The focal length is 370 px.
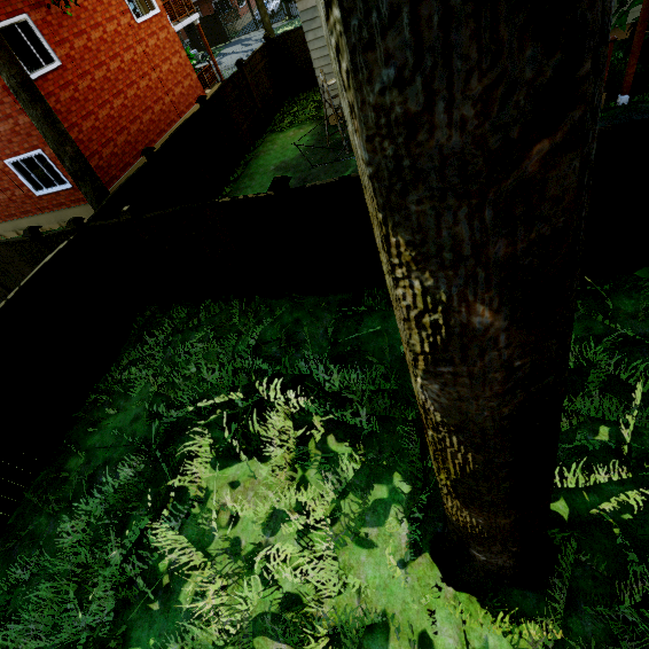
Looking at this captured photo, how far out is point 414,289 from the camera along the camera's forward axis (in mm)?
1567

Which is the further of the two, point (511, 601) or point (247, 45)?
point (247, 45)

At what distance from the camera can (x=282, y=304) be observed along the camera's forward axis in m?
7.63

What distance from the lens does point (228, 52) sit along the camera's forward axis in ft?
106

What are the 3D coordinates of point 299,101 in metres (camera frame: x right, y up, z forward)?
(-1.10, 9.90, 16.06)

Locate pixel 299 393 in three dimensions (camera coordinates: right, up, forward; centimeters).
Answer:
(-41, -116, 614)

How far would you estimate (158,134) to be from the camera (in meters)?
16.0

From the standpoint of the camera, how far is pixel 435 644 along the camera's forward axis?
3.71m

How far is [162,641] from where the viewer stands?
439cm

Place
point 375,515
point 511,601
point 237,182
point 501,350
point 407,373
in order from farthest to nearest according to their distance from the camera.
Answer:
1. point 237,182
2. point 407,373
3. point 375,515
4. point 511,601
5. point 501,350

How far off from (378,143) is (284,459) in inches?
199

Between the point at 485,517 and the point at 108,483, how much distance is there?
19.3 ft

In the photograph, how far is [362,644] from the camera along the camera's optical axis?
12.7 ft

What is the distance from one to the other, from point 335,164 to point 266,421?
8327mm

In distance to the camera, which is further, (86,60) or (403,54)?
(86,60)

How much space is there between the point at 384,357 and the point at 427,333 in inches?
175

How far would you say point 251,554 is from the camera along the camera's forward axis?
453 centimetres

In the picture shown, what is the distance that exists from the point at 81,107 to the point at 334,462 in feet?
49.3

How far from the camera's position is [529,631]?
341 cm

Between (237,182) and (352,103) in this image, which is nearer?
(352,103)

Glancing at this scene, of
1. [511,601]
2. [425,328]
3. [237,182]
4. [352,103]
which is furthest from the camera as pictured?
[237,182]

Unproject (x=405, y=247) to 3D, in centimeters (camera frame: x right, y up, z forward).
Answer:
(31, 30, 143)

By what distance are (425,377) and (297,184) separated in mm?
10144
